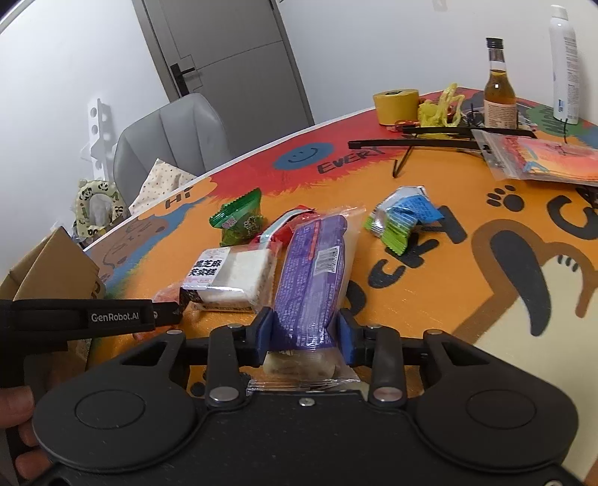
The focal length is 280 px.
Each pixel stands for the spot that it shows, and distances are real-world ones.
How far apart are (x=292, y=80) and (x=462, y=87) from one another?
1441 mm

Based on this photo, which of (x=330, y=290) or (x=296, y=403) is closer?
(x=296, y=403)

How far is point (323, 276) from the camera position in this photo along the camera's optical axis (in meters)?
0.144

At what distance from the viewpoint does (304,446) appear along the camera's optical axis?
4.2 centimetres

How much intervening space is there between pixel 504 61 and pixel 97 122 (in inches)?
76.55

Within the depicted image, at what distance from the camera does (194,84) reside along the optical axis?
4.837 feet

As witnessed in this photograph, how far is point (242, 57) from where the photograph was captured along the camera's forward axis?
149.3 centimetres

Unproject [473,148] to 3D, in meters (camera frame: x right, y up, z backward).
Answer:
(0.203, 0.119, -0.281)

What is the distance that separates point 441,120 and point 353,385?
14.44 inches

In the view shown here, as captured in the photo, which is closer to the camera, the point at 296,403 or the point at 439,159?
the point at 296,403

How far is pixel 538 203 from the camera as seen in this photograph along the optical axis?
7.55 inches

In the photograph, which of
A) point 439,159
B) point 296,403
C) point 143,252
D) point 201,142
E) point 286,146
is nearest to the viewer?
point 296,403

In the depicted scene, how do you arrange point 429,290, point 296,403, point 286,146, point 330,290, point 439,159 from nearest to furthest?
point 296,403 < point 330,290 < point 429,290 < point 439,159 < point 286,146

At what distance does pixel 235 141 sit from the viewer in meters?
1.791

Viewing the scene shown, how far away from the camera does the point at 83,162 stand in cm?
137.6

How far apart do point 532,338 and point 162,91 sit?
197.7 cm

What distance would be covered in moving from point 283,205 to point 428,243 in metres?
0.164

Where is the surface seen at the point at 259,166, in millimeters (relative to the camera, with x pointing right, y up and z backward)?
(-73, 124, -421)

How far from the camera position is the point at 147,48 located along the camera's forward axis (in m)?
1.210

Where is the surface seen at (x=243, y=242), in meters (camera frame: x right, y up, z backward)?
(-0.061, 0.004, -0.265)

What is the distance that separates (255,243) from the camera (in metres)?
0.231

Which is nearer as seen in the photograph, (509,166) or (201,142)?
(509,166)

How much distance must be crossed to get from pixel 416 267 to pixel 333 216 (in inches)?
2.78
